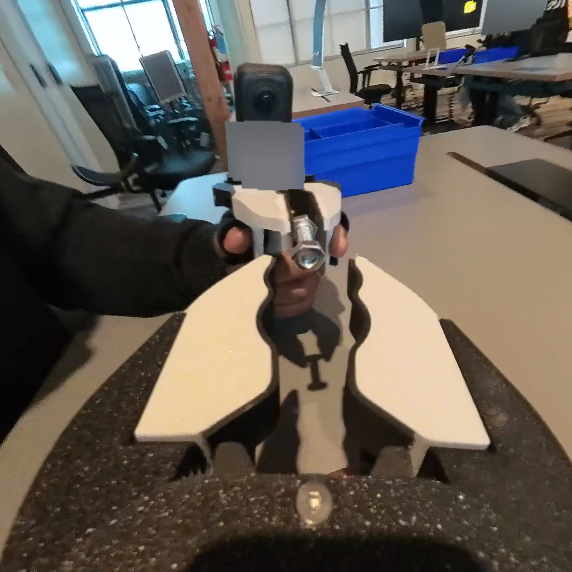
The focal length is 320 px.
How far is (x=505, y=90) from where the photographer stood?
2.119m

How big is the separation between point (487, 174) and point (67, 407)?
0.652 metres

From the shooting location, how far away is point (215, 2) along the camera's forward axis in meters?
4.722

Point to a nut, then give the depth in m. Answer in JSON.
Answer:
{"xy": [308, 260], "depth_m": 0.148}

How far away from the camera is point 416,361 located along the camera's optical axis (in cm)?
7.5

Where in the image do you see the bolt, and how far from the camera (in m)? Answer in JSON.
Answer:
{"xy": [300, 229], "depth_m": 0.157}

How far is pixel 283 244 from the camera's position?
0.550 feet

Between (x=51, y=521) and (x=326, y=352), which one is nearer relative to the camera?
(x=51, y=521)

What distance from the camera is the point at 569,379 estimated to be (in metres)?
0.208

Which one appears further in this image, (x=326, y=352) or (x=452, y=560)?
(x=326, y=352)

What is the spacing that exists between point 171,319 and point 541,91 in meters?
2.695

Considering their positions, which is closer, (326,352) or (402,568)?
(402,568)

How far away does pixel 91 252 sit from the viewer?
36.2 centimetres

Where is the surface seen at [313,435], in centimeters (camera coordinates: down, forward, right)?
(10.1, 21.8, 2.0)

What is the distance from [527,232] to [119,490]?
0.446 m

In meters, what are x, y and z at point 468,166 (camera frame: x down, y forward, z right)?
(-0.217, 0.541, 0.332)

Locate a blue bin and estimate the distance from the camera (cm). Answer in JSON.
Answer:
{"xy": [364, 159], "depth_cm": 48.9}

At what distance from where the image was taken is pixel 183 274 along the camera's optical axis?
340 millimetres

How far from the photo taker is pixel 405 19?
4.607 metres

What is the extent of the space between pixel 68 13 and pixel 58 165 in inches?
71.27
